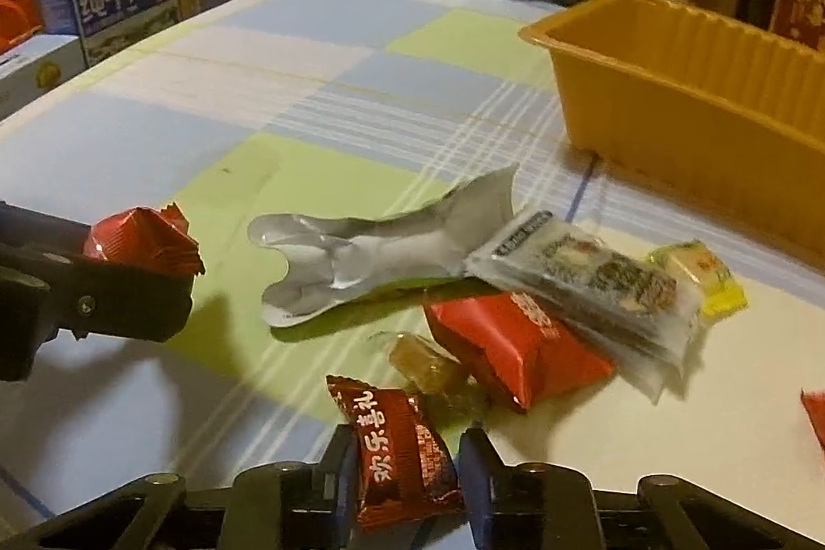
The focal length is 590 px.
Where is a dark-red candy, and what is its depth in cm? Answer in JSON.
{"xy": [400, 449], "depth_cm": 13.7}
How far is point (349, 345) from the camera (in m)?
0.200
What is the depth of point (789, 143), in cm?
21.4
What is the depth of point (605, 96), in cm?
26.6
